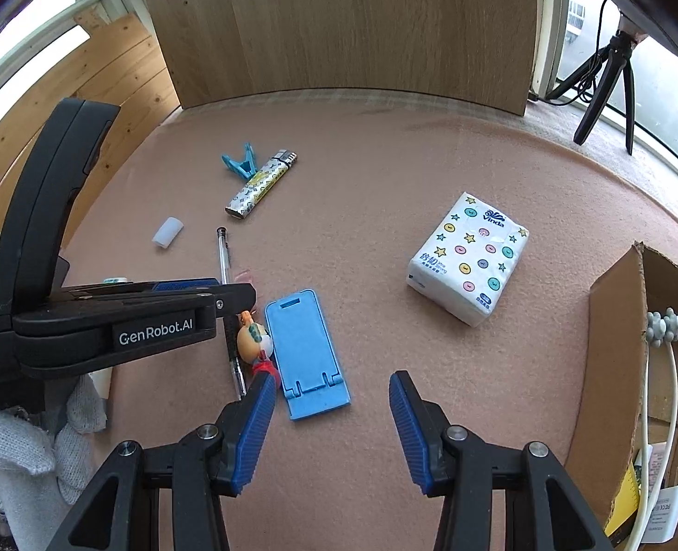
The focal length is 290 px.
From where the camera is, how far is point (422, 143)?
0.241 m

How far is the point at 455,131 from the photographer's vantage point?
246mm

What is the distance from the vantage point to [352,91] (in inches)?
12.22

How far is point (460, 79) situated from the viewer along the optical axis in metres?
0.258

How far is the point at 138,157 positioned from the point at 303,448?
0.475 meters

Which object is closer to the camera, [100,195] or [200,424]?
[200,424]

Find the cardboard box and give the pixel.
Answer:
(616, 352)

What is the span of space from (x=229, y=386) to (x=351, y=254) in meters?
0.121

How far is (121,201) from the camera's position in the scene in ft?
1.000

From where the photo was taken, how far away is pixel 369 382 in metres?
0.154

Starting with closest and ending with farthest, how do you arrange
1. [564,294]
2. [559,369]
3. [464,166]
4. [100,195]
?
[559,369] < [564,294] < [464,166] < [100,195]

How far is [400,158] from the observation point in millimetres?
235

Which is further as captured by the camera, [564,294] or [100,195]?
[100,195]

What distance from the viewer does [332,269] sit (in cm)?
19.2

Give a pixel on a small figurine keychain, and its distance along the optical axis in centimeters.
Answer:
(254, 341), 15.5 centimeters

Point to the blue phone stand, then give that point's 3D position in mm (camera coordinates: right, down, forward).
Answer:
(305, 352), at (-20, 46, 165)

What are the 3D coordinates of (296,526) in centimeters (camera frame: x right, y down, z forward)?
(-2.4, 14.4, 11.6)

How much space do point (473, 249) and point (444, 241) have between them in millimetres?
18

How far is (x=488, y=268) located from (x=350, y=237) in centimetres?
9.7

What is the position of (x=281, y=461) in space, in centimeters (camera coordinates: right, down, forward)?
(-3.4, 10.8, 13.9)
